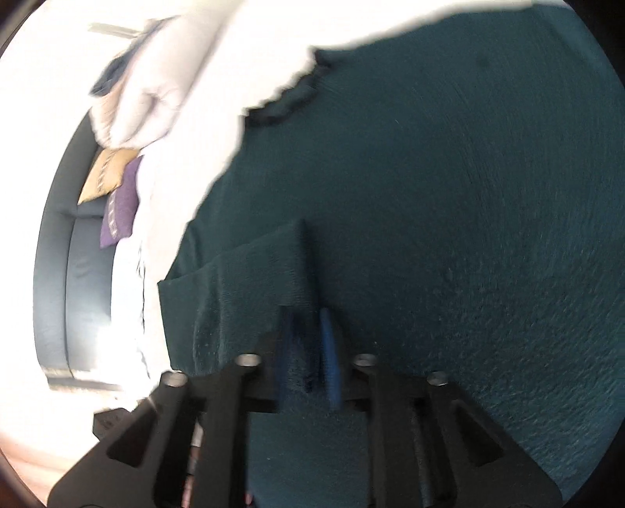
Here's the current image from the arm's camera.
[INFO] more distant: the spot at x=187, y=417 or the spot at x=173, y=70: spot at x=173, y=70
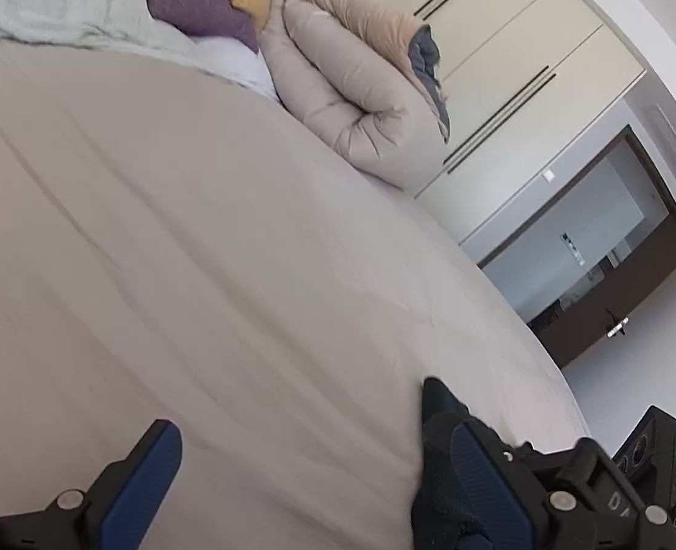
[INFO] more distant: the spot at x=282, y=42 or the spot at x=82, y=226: spot at x=282, y=42
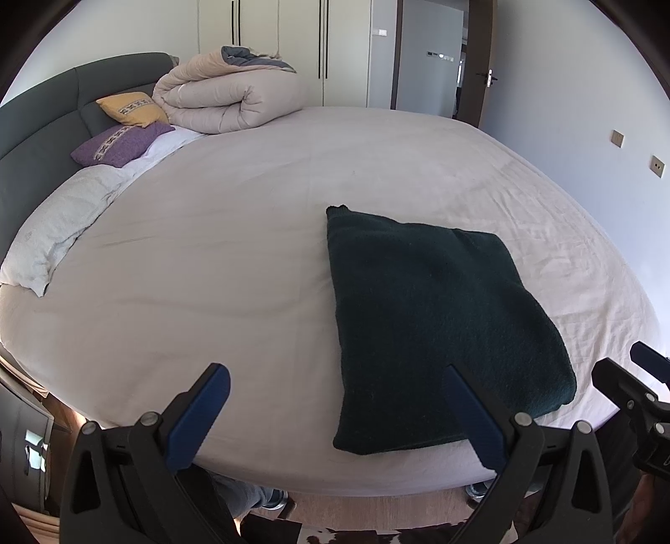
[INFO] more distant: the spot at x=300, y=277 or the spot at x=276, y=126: spot at x=276, y=126
